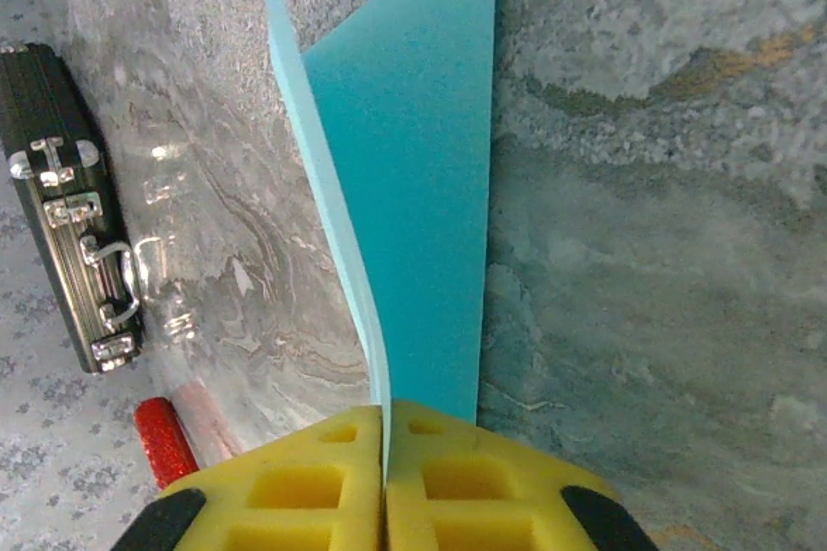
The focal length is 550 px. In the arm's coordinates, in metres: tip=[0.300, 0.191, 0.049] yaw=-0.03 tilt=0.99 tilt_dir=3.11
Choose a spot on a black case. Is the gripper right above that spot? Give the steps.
Black case: at (52, 143)
Going straight down, the gripper lands at: (522, 358)
Gap right in the image ≈ -0.433 m
Gap up in the image ≈ -0.049 m (measured in the arm's xy plane; from this camera angle, the point appears above the landing spot)
Image right, in the arm's axes = (cos(yaw), sin(yaw)) = (cos(-0.03), sin(-0.03)) = (1.000, -0.030)
Image up, in the arm's axes = (-sin(yaw), cos(yaw)) = (0.030, 1.000)
Move = gap right · image right + gap up · image up = -0.433 · (1.000, -0.030) + (-0.049) · (0.030, 1.000) = (-0.434, -0.036) m
New position = tip + move = (0.300, 0.191) + (-0.434, -0.036) = (-0.134, 0.155) m
Distance to move = √((-0.434)² + (-0.036)²) = 0.435 m
Lined up (within 0.02 m)? 0.435 ≥ 0.02, so no
